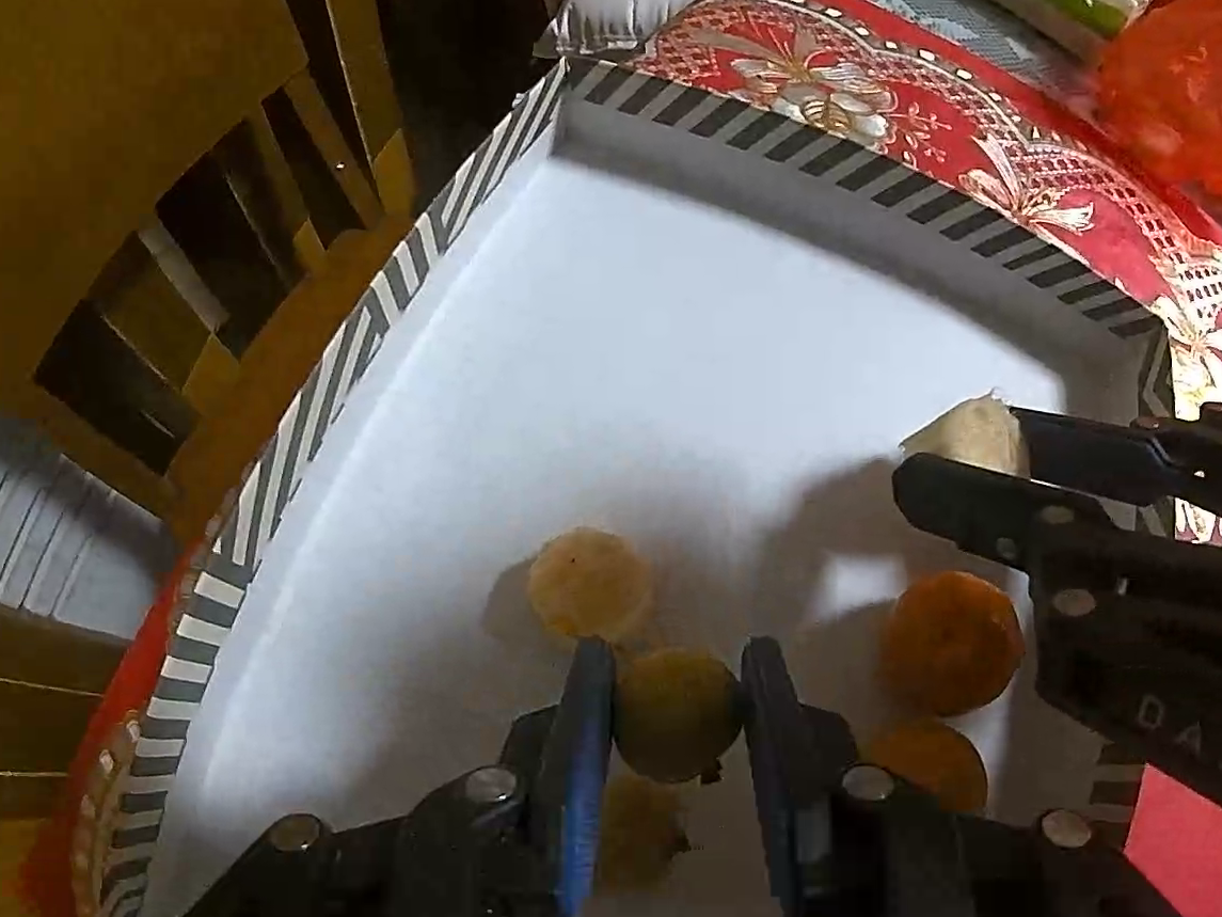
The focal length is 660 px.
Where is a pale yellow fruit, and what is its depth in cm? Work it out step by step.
Position in the image: (590, 582)
Opposite edges: (526, 579), (652, 590)
Apparent size = √((652 − 526)² + (590 − 579)²) = 126 px
Real size ≈ 2.8 cm
Distance from the camera = focal length × real size / apparent size = 660 × 2.8 / 126 = 14.7 cm
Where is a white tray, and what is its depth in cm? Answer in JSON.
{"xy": [644, 326], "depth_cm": 18.6}
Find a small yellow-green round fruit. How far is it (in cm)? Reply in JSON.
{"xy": [678, 715], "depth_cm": 10.8}
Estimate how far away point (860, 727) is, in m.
0.156
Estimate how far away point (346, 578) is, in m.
0.151
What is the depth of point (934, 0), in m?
0.311
